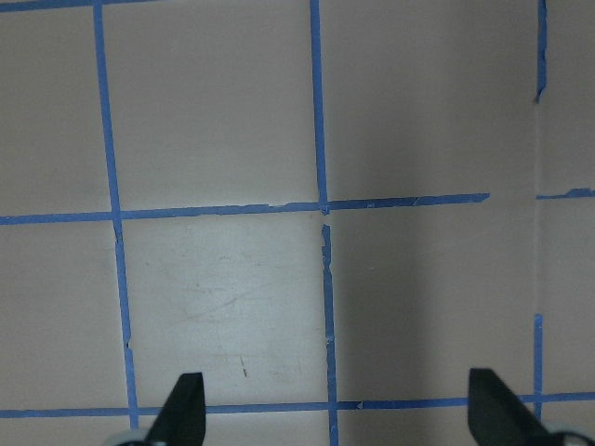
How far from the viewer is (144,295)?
50.5 centimetres

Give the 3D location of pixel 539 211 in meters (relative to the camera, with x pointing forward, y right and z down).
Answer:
(0.481, 0.268, -0.015)

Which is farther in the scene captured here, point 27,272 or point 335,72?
point 27,272

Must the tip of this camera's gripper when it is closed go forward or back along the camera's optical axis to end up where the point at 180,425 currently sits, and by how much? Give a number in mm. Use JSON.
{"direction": "back", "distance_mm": 43}

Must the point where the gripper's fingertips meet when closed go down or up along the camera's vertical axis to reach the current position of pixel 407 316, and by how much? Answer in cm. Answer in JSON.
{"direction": "down", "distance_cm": 4.9}

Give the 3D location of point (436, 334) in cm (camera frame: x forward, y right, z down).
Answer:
(49.9, 15.8, 12.7)

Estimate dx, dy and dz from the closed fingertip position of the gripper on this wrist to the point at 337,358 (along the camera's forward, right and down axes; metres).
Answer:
(0.346, 0.031, 0.099)

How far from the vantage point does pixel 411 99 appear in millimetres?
472

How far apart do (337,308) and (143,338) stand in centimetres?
23.1

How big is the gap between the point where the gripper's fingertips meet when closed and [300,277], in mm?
337

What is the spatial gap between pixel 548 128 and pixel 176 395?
48.7 cm

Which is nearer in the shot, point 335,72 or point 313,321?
point 335,72

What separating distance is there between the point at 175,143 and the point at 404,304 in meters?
0.319

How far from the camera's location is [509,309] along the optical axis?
0.494m

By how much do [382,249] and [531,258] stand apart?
0.551 ft

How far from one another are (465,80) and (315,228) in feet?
0.752

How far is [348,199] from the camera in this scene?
1.594ft

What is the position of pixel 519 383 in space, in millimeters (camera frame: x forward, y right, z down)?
(503, 256, 186)

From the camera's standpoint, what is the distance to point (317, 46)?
469mm

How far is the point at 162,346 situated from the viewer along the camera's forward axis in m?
0.510

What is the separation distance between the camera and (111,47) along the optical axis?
0.475 metres

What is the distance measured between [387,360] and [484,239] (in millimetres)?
178

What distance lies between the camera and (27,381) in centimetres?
52.0

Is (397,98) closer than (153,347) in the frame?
Yes

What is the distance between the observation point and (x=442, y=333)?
1.638ft
